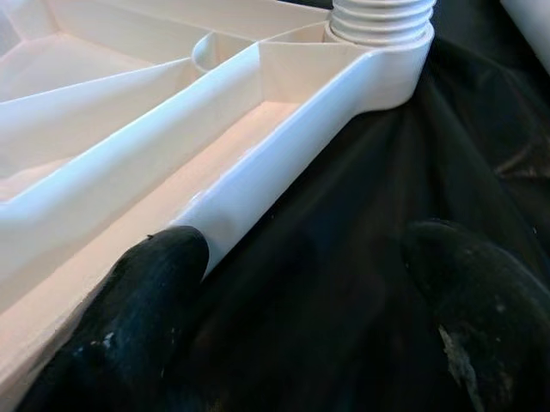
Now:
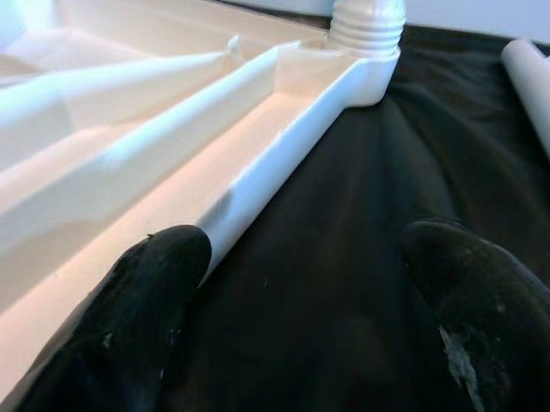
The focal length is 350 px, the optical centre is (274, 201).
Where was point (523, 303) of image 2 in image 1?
on the gripper
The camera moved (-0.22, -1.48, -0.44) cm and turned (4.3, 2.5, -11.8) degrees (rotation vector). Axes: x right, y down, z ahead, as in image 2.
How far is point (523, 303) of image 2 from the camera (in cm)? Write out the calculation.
Same point in image 1: it moves with the camera, so can't triangulate
Depth by eye ≈ 6.3 cm
